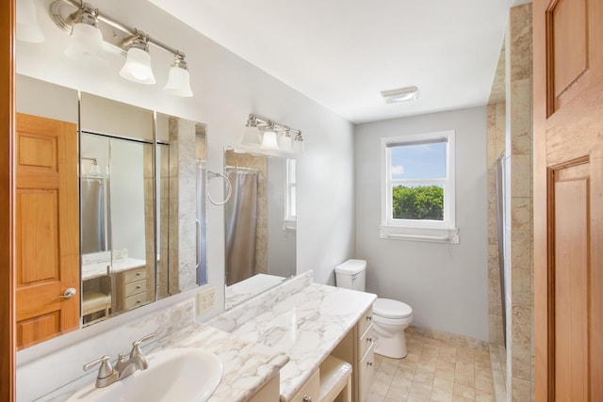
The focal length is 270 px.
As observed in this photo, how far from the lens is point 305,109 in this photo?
235 cm

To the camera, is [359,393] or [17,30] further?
[359,393]

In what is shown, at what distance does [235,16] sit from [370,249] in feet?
8.82

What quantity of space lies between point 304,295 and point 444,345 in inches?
70.8

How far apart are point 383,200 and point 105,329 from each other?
110 inches

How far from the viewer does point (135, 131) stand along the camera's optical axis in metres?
1.15

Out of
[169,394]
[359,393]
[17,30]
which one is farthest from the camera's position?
[359,393]

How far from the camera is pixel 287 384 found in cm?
109

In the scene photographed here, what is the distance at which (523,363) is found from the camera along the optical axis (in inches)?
54.4

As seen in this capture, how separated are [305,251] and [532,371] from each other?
1547mm

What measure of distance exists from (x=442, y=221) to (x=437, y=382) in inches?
59.5

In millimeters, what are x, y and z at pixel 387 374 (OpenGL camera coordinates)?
(756, -1521, -2373)

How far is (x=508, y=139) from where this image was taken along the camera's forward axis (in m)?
1.47

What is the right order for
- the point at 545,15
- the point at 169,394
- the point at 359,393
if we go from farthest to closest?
1. the point at 359,393
2. the point at 169,394
3. the point at 545,15

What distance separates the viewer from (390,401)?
206 cm

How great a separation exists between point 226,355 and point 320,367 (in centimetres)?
75

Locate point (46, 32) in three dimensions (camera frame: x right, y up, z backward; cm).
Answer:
(-85, 56, -90)

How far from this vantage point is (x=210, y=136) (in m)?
1.47

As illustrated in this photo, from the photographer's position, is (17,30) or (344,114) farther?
(344,114)

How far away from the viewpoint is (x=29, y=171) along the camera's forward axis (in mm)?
860

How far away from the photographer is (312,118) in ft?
8.04

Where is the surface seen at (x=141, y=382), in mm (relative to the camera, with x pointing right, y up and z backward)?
(-568, -646, -961)

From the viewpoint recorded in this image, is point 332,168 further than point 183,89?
Yes
